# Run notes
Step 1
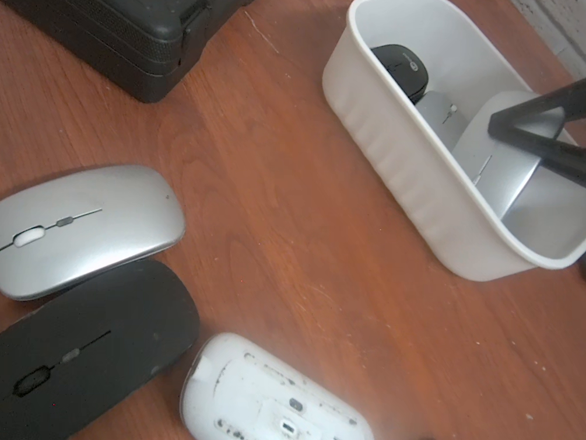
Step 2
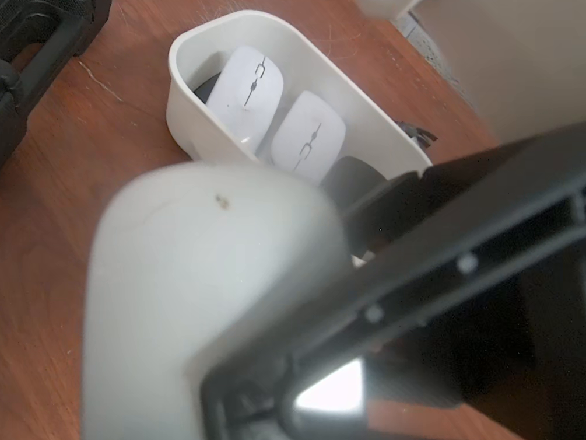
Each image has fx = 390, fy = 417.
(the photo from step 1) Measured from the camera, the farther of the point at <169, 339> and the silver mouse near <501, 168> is the silver mouse near <501, 168>.
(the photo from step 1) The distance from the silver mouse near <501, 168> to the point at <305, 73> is 182 millimeters.
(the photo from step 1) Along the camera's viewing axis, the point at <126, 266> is 202 millimeters out.
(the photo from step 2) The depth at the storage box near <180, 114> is 309 millimeters.
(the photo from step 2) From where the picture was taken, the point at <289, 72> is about 395 millimeters away.
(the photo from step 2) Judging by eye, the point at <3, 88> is 220 millimeters from the camera.
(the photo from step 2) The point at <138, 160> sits 314 millimeters from the camera.
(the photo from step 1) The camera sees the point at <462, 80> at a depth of 418 millimeters.
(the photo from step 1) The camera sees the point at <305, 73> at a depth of 375 millimeters.
